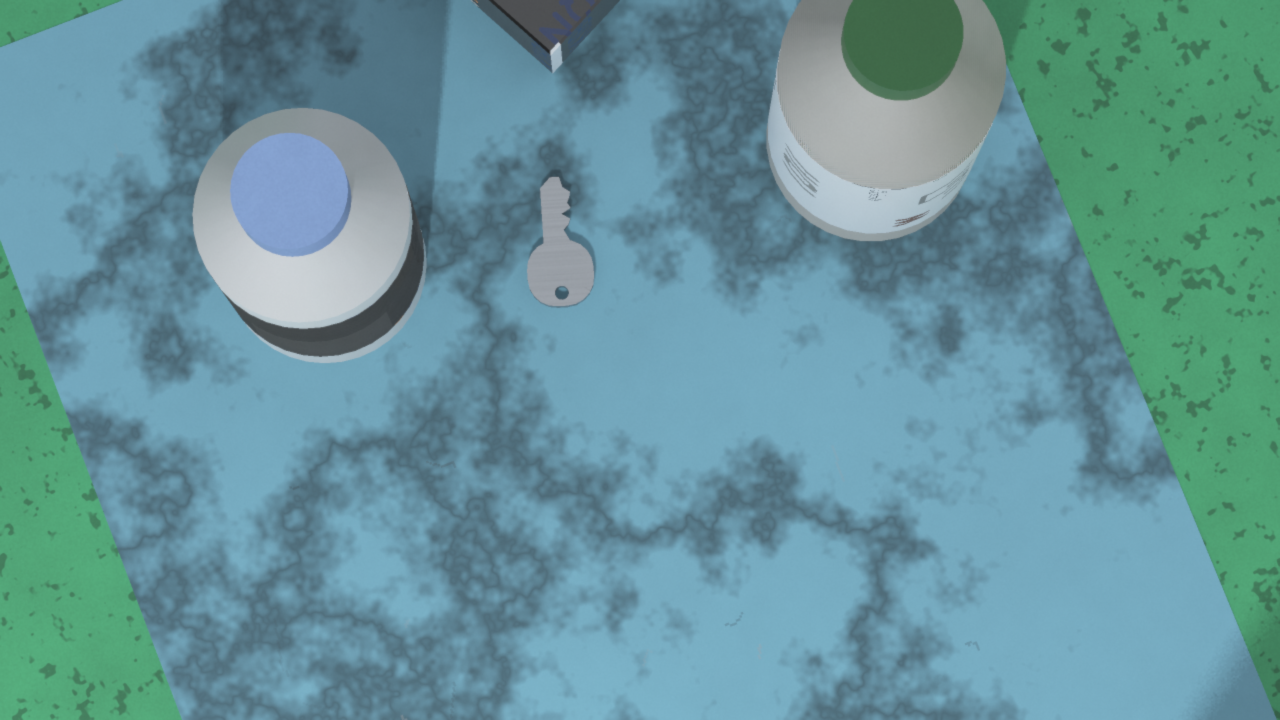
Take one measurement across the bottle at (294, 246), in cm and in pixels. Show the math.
Physical size ≈ 5.6 cm
Edges: (224, 294), (401, 175)
Size in the image = √((401 − 224)² + (294 − 175)²) = 213 px
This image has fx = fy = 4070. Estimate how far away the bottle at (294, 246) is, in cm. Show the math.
Distance from the camera = focal length × physical size ÷ size in the image = 4070 × 5.6 ÷ 213 = 107.0 cm
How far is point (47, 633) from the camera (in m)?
1.145
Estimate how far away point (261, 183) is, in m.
1.035
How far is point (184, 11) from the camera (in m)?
1.167
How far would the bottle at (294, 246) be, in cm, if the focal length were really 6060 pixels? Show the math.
Distance from the camera = focal length × physical size ÷ size in the image = 6060 × 5.6 ÷ 213 = 159.3 cm
